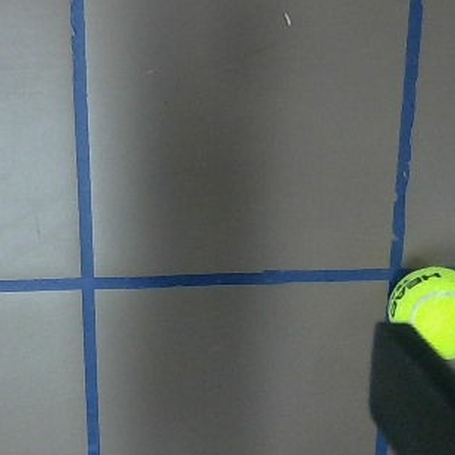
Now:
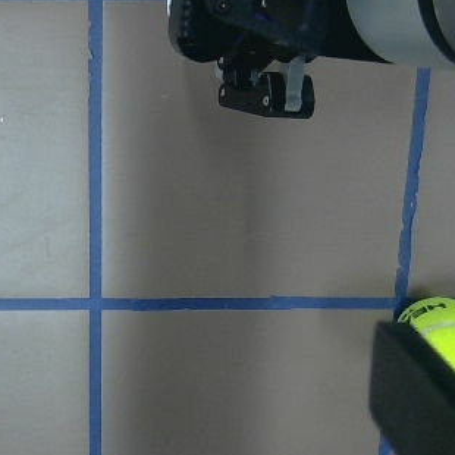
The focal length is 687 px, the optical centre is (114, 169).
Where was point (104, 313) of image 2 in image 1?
[97, 292]
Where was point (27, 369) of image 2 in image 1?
[22, 350]
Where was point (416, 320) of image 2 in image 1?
[410, 291]
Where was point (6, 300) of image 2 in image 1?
out of view
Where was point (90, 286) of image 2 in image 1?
[82, 266]
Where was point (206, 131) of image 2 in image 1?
[193, 106]
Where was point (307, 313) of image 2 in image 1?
[301, 286]
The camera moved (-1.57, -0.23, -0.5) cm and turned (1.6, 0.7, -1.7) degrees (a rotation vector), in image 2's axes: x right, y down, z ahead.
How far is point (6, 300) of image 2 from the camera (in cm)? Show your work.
In image 1: out of view, so can't triangulate
Estimated depth ≈ 53.9 cm
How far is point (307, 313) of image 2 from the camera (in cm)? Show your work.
In image 1: (301, 286)
Lens distortion: small
Without the rotation = (301, 286) rotated by (-1.6, -0.7, 1.7) degrees = (289, 311)
Shift in x = 289 - 307 = -18 px
Pixels from centre = 289 - 114 = 175 px
Depth = (focal length · move right - pixels from centre · move ahead) / shift = (687 · (-1.57) - 175 · (-0.5)) / (-18) = (-1078.59 - (-87.5)) / (-18) = -991.09 / (-18) = 55.1 cm
